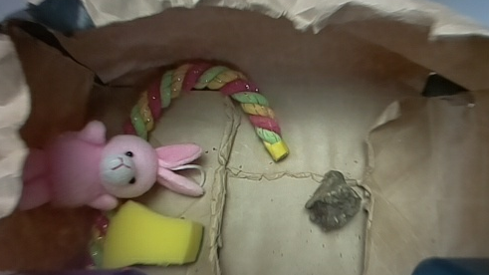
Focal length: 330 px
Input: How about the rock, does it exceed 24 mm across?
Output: yep
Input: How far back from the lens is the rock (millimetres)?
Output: 214 mm
